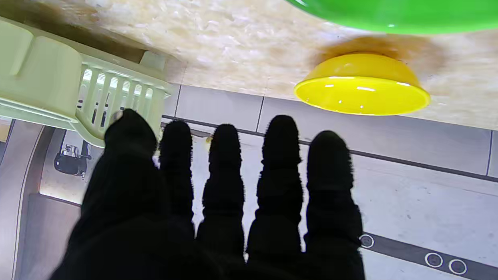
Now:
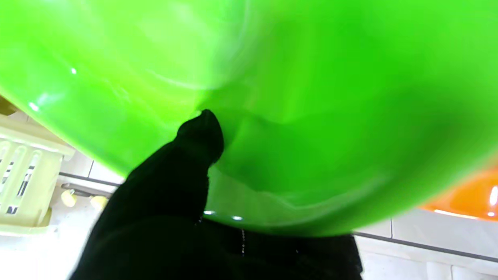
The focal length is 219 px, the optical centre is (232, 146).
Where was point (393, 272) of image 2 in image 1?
[477, 207]
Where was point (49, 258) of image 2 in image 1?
hidden
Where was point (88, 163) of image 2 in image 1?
[173, 104]
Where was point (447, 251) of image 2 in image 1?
out of view
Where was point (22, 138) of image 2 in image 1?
[139, 77]
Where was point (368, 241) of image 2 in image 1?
[453, 177]
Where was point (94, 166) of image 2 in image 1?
[178, 107]
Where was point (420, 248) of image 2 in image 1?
out of view
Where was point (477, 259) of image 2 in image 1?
out of view
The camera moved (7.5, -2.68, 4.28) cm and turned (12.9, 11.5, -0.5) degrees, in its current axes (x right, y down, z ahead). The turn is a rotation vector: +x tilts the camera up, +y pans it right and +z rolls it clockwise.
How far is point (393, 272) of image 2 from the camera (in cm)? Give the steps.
In image 1: (477, 207)
Lens distortion: too large to triangulate
Depth ~ 45.3 cm
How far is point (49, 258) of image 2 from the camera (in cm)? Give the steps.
In image 1: hidden, so can't triangulate
Depth ~ 50.7 cm
